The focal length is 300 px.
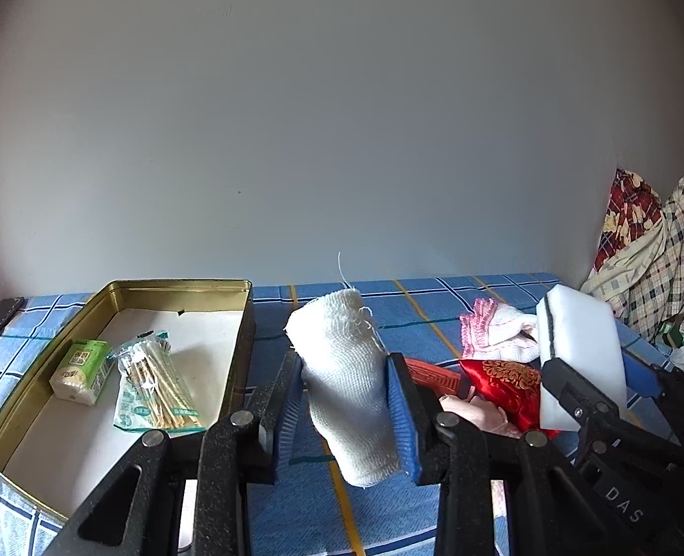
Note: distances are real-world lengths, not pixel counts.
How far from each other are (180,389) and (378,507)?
174 mm

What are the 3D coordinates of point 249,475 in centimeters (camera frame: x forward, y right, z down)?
(6.6, -2.5, 5.3)

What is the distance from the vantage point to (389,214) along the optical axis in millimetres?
429

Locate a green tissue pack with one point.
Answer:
(80, 371)

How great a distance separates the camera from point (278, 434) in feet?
0.248

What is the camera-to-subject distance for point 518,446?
0.063m

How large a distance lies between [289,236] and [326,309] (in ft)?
1.011

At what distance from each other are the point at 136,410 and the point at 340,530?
0.539ft

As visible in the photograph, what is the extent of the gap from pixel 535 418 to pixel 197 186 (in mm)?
433

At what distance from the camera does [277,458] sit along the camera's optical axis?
0.071 metres

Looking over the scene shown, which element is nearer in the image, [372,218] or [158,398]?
[158,398]

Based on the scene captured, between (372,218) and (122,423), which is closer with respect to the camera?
(122,423)

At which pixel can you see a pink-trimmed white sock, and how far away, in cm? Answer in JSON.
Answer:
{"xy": [499, 332], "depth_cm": 28.3}

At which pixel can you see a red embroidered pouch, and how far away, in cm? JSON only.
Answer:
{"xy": [506, 382], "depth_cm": 20.8}

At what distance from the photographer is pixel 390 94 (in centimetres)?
35.4

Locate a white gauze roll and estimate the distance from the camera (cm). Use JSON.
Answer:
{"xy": [345, 378], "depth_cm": 10.6}

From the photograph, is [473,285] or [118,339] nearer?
[118,339]

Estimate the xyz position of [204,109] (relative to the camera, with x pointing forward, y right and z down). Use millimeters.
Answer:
(309, -172, -213)

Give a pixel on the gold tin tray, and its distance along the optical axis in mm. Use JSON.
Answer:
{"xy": [241, 337], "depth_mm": 238}

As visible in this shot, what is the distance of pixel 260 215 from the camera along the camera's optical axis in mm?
385

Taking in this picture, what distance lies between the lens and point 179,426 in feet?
0.594

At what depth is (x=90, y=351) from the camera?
20.4cm
